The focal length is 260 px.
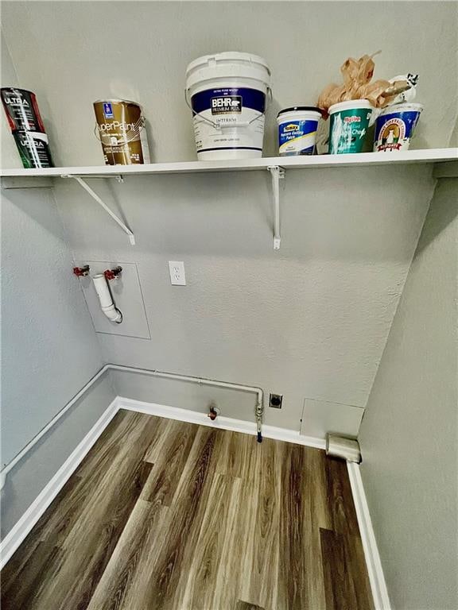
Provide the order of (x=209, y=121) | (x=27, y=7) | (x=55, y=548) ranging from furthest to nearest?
(x=55, y=548), (x=27, y=7), (x=209, y=121)

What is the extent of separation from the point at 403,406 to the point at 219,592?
1.01m

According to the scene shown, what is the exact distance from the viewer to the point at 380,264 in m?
0.99

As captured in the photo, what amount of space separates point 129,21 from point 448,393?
1.50 meters

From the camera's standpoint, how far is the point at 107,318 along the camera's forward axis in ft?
4.88

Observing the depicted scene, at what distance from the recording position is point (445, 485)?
67 centimetres

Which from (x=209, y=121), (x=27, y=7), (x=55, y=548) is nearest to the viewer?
(x=209, y=121)

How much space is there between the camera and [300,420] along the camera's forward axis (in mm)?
1455

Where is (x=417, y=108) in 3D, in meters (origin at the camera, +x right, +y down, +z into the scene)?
(0.47, -0.49, 0.64)

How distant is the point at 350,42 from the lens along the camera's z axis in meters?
0.75

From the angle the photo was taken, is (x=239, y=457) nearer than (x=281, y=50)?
No

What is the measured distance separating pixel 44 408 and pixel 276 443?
1251 millimetres

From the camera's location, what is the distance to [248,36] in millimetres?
802

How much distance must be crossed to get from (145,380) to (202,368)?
17.6 inches

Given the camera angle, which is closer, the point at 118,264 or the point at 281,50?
the point at 281,50

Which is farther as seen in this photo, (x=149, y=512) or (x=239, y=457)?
(x=239, y=457)

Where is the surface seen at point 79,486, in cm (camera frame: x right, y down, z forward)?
(-80, 96, 137)

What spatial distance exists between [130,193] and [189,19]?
603 millimetres

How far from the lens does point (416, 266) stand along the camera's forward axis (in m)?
0.91

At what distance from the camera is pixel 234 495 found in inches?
50.8

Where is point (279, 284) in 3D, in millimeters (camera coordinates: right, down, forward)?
(221, -89, 1128)

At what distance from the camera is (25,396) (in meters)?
1.17

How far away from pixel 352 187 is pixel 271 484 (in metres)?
1.42
